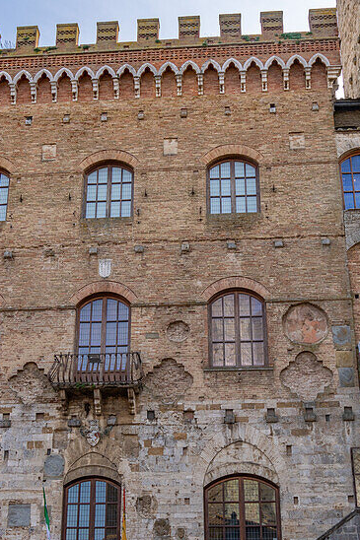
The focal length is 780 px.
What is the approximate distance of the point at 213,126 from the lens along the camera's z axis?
2420 centimetres

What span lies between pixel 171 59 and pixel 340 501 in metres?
14.3

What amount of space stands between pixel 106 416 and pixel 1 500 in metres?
3.47

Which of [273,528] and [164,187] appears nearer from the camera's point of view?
[273,528]

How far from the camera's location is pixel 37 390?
20.9 metres

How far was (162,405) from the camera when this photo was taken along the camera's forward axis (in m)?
20.6

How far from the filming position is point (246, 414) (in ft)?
66.6

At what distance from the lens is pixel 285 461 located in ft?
64.7

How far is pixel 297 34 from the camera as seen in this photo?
81.6ft

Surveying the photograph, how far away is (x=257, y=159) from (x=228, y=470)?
933 centimetres

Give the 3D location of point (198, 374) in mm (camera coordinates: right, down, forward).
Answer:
(503, 2831, 20833)

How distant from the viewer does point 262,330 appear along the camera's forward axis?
21484 mm

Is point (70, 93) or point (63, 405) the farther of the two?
point (70, 93)

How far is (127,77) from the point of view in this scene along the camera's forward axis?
81.9ft

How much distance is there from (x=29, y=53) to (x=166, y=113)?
4.94 metres

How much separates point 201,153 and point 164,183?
1.49 m

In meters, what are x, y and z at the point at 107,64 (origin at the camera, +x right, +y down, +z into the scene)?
(-2.30, -6.43, 24.98)

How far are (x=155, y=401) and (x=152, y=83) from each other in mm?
10292

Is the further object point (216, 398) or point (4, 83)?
point (4, 83)

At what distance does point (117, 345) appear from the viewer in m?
21.5

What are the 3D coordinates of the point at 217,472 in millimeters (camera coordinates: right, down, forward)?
(966, 5217, 19753)
